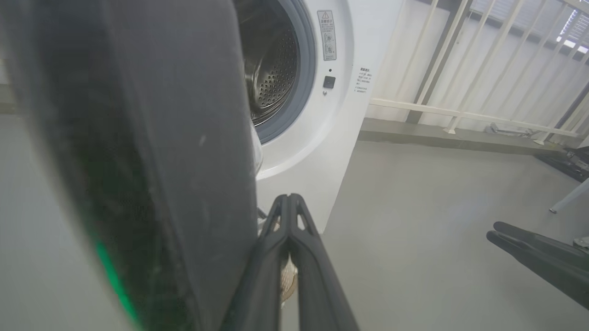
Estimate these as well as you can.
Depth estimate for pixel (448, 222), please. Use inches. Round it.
35

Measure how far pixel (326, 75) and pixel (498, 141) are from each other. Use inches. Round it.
76

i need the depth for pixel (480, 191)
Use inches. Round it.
45

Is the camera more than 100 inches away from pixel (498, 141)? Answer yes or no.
No.

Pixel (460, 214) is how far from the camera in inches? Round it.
37

